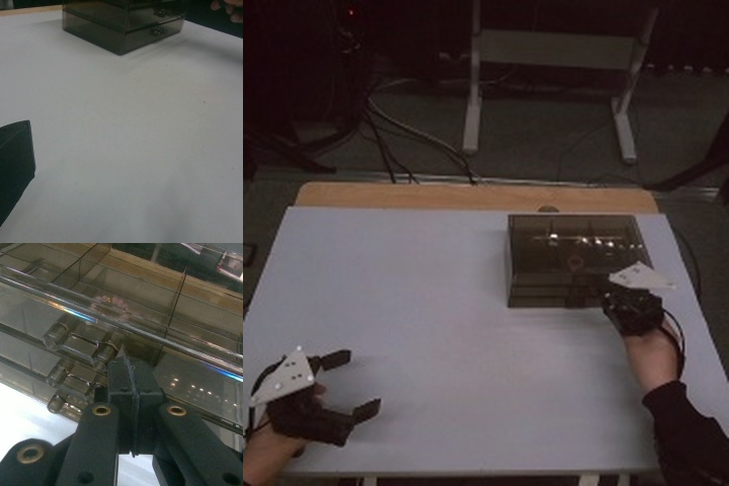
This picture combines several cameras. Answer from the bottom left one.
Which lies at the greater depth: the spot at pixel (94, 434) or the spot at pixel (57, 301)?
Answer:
The spot at pixel (57, 301).
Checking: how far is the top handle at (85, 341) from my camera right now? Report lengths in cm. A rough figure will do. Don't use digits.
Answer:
Eleven centimetres.
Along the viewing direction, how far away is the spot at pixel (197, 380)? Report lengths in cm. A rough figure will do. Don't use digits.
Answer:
Ten centimetres.
